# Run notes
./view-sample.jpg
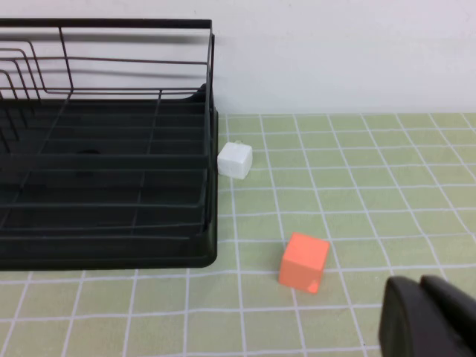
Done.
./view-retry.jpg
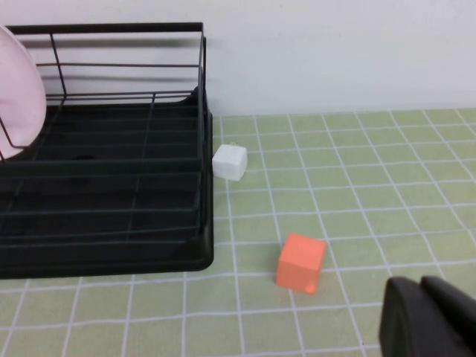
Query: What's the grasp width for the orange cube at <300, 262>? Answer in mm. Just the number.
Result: 35
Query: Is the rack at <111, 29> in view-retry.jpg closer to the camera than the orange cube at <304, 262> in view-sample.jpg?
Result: Nope.
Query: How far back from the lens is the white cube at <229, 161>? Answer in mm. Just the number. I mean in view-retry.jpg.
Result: 506
